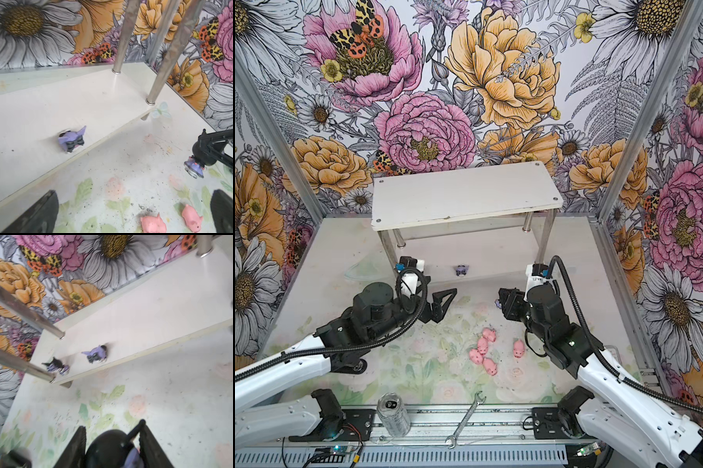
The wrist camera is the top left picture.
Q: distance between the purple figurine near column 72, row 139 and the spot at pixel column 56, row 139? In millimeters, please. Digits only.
54
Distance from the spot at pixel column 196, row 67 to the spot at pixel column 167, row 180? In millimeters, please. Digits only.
504
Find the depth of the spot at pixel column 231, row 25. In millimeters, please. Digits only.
516
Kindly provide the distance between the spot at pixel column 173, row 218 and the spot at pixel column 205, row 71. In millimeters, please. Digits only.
554
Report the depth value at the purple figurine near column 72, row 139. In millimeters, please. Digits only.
283
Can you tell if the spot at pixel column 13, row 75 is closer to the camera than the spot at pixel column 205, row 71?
Yes.
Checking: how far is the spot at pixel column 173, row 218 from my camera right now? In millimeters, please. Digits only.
334
